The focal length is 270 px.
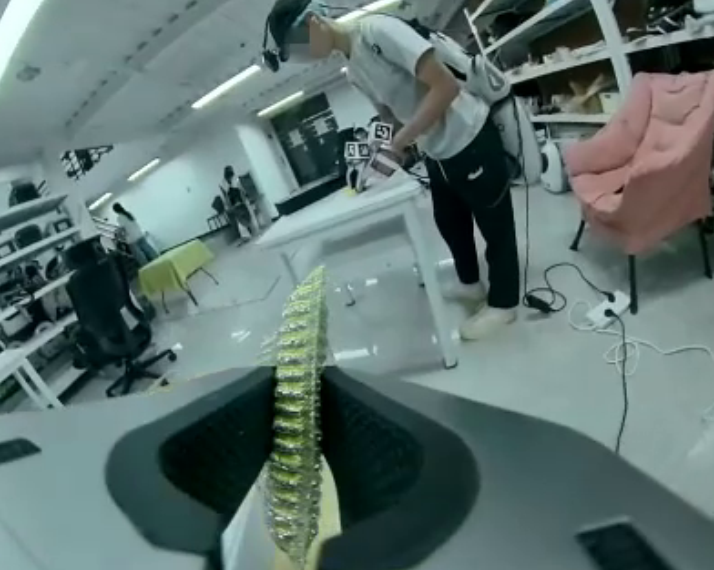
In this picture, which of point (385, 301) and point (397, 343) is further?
point (385, 301)

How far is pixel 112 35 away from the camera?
54.25 inches

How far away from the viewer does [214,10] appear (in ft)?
5.67

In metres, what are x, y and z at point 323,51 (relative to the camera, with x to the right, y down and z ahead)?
(-0.089, -0.847, 0.800)

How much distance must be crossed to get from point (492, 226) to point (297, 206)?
0.90m

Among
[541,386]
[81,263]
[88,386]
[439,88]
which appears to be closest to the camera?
[439,88]

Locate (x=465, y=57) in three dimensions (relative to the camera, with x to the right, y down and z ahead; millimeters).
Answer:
(449, -817, 827)

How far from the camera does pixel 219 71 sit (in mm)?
3494

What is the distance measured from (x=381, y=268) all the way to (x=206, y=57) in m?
3.95

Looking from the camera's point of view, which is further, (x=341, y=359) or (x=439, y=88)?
(x=341, y=359)

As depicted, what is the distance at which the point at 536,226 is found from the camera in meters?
2.07

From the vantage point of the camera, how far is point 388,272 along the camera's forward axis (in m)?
2.34

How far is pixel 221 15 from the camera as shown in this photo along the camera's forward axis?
81.62 inches

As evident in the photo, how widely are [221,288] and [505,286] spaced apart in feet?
11.04

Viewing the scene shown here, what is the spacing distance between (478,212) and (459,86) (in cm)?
51.7

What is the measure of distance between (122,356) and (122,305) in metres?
0.37

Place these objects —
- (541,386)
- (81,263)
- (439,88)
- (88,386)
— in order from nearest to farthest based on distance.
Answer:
(439,88)
(541,386)
(81,263)
(88,386)

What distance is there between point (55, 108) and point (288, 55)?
3.84m

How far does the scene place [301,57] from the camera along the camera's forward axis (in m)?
0.81

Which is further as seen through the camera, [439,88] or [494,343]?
[494,343]

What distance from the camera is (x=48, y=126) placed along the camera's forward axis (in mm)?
1952

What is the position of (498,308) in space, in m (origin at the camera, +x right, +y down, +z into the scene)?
(0.701, 0.130, 1.375)

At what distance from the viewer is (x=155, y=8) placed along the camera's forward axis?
140.5 centimetres
